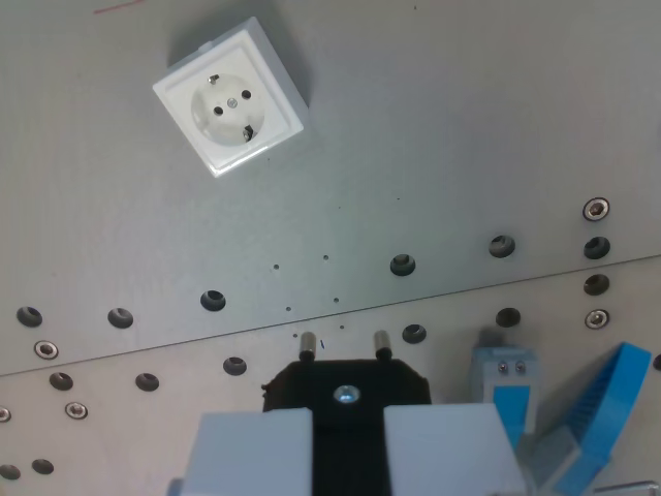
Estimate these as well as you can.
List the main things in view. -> White socket, black two-pin plug, pale gripper fingers, blue-and-grey objects, metal plates with holes and bolts
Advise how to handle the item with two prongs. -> Grip its body, not the prongs
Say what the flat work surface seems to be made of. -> Bare grey metal
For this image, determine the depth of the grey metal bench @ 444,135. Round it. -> 16 inches
